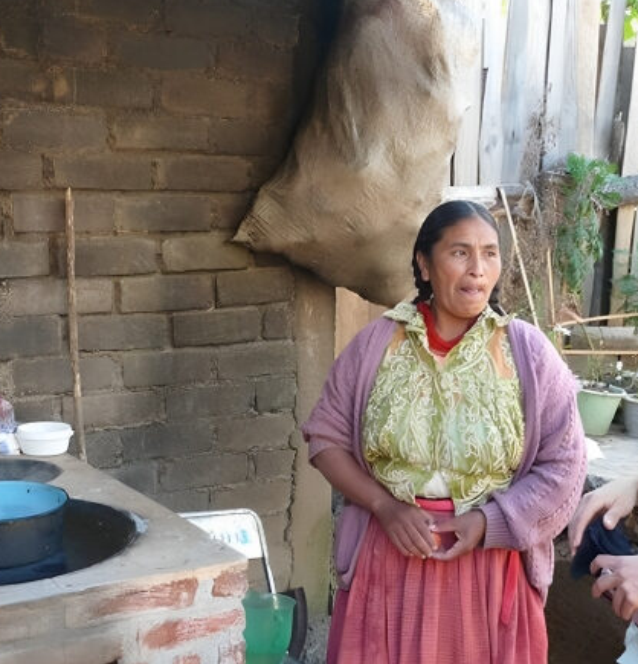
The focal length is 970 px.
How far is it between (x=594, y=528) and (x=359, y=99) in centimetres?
192

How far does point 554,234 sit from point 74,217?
10.8 feet

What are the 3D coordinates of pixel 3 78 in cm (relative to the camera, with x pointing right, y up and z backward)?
(-104, 84, -319)

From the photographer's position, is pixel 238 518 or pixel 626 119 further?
pixel 626 119

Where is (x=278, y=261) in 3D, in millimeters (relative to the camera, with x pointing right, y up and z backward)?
(-163, 283, -3898)

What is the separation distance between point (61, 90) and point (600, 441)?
3.40m

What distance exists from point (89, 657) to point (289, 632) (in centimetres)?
137

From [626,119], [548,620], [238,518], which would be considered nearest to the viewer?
[238,518]

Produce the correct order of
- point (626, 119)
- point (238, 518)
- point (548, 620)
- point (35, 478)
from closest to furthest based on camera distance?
point (35, 478)
point (238, 518)
point (548, 620)
point (626, 119)

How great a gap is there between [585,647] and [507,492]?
257cm

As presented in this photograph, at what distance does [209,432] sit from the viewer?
12.5 ft

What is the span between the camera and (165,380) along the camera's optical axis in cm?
369

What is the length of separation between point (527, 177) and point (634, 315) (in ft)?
3.77

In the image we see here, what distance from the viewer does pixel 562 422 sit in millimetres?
2708

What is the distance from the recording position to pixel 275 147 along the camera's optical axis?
3.84m

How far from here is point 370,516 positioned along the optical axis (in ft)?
8.97

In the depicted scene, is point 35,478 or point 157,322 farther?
point 157,322

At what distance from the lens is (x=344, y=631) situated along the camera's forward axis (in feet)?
9.04

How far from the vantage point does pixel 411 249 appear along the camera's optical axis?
3.71 m

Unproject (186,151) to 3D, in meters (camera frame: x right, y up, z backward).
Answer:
(-0.50, 0.68, -3.63)

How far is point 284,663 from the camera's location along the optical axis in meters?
3.15

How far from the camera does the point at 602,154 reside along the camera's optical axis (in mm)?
6087

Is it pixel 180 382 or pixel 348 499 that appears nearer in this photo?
pixel 348 499
